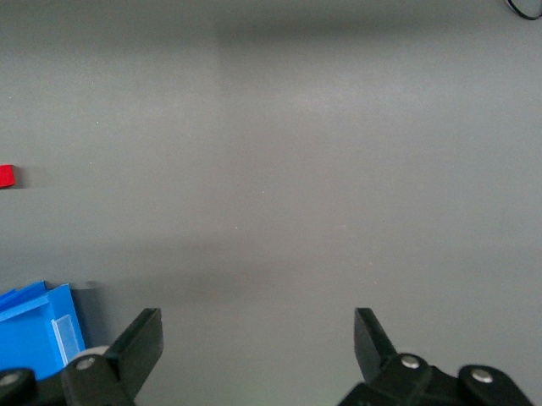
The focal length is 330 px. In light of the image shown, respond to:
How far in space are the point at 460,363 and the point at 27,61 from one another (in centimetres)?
93.5

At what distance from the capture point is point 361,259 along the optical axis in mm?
585

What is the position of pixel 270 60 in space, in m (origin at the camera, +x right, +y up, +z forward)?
(-0.004, 0.232, 0.526)

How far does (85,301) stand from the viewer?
604 mm

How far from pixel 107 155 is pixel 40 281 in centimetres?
27.2

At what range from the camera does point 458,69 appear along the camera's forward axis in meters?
0.53

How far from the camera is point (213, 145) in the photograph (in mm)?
551

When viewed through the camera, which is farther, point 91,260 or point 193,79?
point 91,260

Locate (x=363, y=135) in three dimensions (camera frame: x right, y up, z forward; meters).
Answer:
(0.151, 0.115, 0.546)

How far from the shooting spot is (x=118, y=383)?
0.296 ft

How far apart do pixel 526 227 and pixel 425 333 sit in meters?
0.26

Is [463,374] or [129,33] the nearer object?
[463,374]

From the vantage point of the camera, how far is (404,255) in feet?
1.91

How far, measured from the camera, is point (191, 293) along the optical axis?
600 mm

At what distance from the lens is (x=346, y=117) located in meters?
0.54

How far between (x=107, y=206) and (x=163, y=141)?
0.509 feet

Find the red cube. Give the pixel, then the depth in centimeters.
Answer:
(6,175), 55.2 centimeters

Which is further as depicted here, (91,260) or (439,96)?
(91,260)
